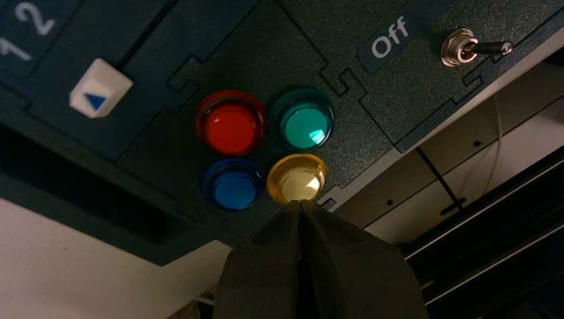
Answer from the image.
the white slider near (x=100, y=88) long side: 20 mm
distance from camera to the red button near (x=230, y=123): 122 mm
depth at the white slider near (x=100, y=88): 100 mm
